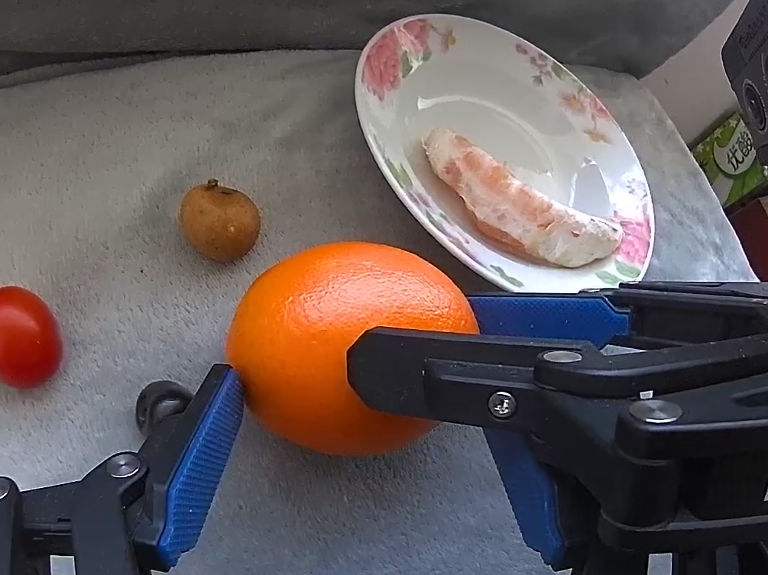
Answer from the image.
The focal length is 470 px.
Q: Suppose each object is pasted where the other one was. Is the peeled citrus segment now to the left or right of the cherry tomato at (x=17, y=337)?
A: left
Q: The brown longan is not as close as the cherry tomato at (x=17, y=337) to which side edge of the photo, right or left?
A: left
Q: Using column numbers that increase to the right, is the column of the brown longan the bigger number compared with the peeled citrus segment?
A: no
